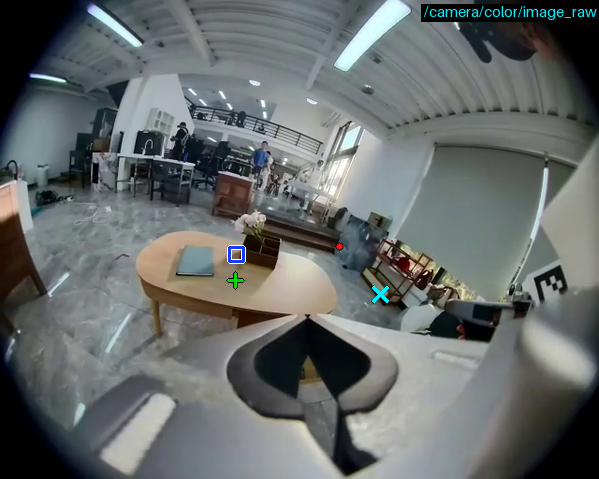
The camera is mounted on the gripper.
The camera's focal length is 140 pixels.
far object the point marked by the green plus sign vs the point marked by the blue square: point marked by the blue square
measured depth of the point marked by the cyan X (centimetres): 164.0
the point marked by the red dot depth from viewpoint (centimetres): 242.8
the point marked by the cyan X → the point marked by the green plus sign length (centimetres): 175.7
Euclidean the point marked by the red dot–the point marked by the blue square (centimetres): 198.6
